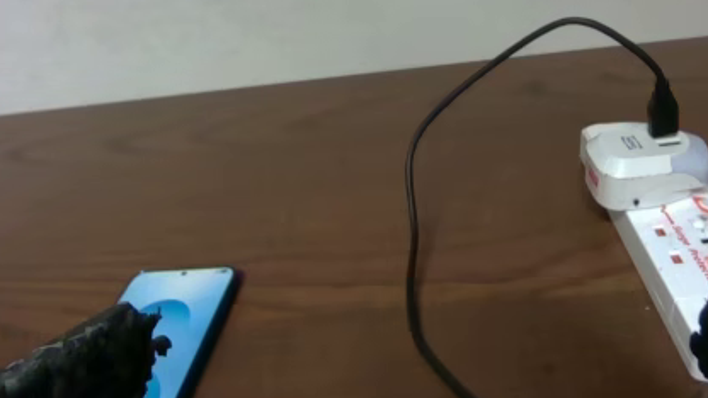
Input: Estimate the straight-line distance from the gripper tips to the white adapter @ <644, 157>.
Output: 10.5 inches
